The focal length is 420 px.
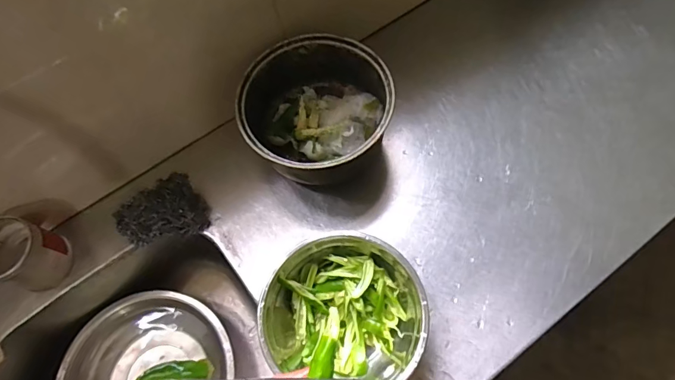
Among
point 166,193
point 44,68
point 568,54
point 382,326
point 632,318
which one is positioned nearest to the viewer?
point 382,326

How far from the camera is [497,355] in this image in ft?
1.748

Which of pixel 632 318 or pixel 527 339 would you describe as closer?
pixel 527 339

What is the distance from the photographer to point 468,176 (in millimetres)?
629

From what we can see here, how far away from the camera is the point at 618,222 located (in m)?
0.593

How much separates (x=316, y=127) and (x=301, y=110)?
36mm

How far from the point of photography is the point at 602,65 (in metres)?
0.702

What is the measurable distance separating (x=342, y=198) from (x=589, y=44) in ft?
1.657

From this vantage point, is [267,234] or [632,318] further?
[632,318]

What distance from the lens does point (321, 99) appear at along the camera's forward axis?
69.1 centimetres

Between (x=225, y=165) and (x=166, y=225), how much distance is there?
132mm

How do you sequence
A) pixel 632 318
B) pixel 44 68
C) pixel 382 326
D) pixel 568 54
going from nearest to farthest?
1. pixel 382 326
2. pixel 568 54
3. pixel 44 68
4. pixel 632 318

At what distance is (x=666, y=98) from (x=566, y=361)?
0.793 m

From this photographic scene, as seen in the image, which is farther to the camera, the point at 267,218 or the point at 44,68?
the point at 44,68

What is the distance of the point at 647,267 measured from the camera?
3.930ft

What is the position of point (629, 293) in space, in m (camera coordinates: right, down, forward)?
(0.823, 0.291, 1.188)

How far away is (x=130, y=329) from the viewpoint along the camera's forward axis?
69.1cm

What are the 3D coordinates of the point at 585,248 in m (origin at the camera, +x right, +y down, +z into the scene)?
(0.343, 0.081, 0.582)

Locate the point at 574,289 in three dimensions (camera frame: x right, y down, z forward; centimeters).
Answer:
(31.5, 13.3, 56.0)

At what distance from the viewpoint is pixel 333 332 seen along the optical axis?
0.400m

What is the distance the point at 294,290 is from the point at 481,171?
326 millimetres

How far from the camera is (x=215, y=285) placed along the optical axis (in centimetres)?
74.9

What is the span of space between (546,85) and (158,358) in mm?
781
